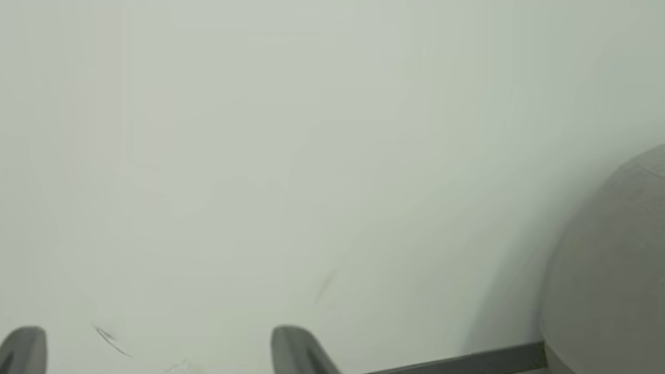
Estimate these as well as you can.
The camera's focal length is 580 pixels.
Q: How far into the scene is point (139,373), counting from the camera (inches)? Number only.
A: 25.6
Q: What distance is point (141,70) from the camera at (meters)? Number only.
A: 0.526
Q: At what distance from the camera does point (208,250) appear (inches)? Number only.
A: 24.5
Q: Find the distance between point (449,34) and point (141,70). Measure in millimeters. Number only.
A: 297
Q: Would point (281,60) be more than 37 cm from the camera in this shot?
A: yes
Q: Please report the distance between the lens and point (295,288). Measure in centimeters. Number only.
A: 68.1
